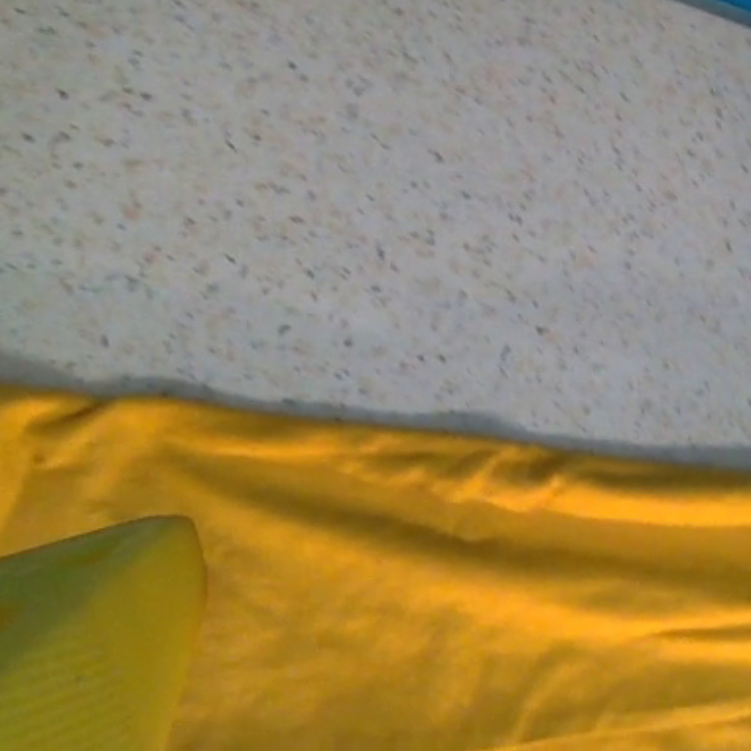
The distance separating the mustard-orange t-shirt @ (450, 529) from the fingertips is 0.197 m.
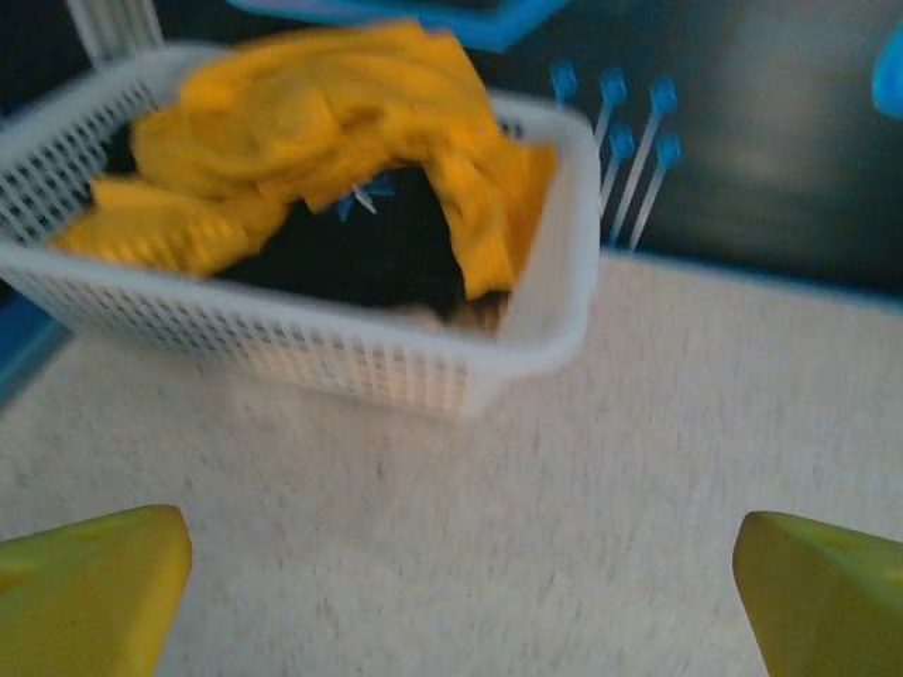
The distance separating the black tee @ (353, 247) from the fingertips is 0.252 m.
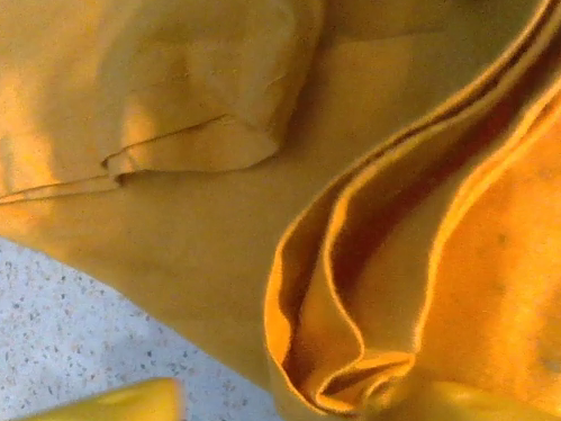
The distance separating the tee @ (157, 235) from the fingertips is 0.080 m.
